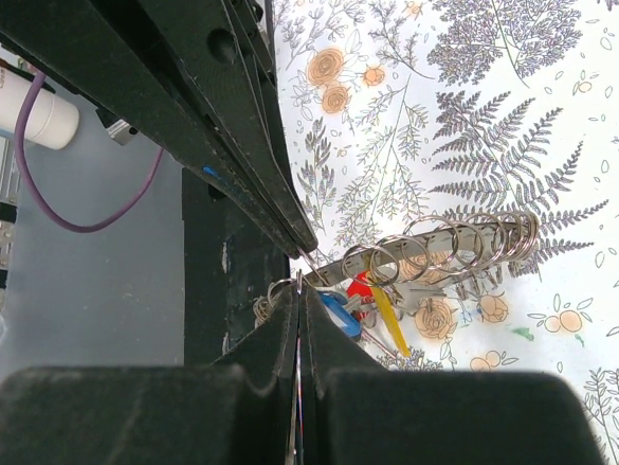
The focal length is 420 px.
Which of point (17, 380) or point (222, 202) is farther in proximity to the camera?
point (222, 202)

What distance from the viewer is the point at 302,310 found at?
11.6 centimetres

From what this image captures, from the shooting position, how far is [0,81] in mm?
530

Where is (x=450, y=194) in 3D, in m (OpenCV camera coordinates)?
(0.104, -0.028, 0.308)

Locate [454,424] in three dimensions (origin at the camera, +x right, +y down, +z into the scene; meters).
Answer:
(0.011, 0.014, 0.031)

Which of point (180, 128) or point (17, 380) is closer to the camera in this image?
point (17, 380)

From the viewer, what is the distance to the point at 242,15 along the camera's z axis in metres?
0.153

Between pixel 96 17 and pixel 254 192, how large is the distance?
6.8cm

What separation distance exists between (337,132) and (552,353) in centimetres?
23.8

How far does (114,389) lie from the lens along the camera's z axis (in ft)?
0.106

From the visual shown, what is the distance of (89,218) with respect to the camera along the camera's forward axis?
0.545 metres

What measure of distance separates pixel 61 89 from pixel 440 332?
2.306 ft

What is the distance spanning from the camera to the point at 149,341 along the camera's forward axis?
0.428m

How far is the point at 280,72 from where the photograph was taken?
1.407 ft

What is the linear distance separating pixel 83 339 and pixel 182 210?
0.205 m

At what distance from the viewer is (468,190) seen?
30.2cm

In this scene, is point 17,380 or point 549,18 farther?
point 549,18
